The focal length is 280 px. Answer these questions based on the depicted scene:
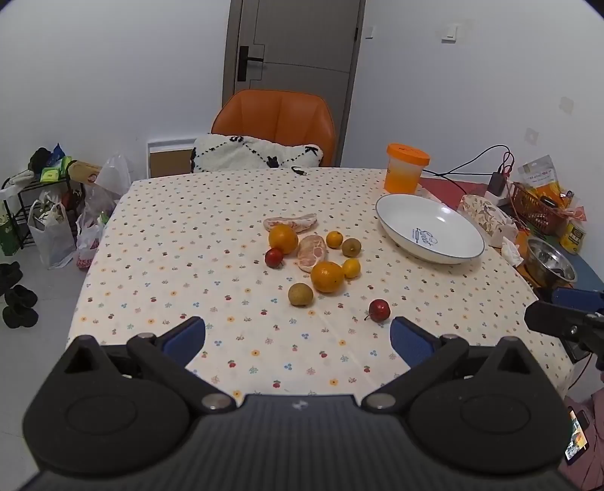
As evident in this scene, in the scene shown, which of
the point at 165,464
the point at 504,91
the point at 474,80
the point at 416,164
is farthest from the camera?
the point at 474,80

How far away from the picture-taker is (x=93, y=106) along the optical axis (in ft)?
3.942

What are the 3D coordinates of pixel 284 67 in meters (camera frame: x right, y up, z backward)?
(-0.095, 1.170, -1.496)

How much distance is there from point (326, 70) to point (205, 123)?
867 millimetres

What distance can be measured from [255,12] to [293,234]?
166.2 centimetres

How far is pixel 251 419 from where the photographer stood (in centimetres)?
5.3

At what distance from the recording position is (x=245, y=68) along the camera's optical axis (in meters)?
1.427

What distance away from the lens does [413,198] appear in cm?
51.7

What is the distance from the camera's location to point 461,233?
0.462 metres

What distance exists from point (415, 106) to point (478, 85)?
412 millimetres

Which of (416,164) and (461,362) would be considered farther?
(416,164)

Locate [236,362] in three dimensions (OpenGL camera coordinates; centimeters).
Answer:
(-5.8, -10.2, -24.4)

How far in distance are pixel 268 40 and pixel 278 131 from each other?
2.901 ft

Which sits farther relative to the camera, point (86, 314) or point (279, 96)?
point (279, 96)

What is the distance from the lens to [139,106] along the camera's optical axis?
1.340 meters

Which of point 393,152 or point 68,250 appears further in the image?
point 68,250

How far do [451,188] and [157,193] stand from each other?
764 mm

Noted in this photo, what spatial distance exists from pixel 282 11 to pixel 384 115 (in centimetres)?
92.5

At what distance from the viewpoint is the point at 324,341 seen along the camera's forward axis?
27.6 centimetres

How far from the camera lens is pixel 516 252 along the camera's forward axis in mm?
413

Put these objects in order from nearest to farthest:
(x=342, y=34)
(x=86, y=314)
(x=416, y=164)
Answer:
(x=86, y=314) < (x=416, y=164) < (x=342, y=34)

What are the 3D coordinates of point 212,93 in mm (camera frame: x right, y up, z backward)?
(-535, 978, -1468)

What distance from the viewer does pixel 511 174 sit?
2.531 ft
